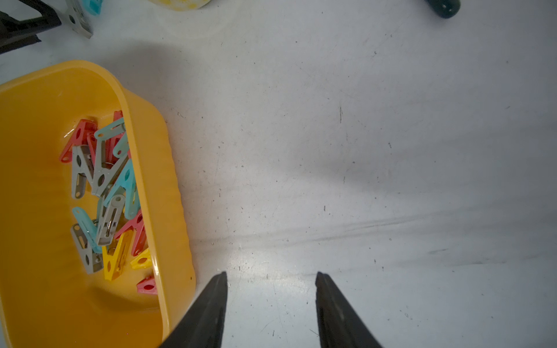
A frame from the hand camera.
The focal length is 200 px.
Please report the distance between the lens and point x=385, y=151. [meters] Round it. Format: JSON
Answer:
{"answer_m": 0.18}
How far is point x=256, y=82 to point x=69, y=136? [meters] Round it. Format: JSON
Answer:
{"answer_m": 0.23}
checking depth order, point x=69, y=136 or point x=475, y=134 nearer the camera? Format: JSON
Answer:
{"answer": "point x=475, y=134"}
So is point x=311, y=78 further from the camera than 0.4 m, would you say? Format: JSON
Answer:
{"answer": false}
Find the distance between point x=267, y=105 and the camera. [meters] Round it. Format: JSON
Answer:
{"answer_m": 0.20}
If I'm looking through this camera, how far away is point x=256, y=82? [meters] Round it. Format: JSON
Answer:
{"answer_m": 0.20}
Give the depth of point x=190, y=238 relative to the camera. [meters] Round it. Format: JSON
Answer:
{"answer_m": 0.21}
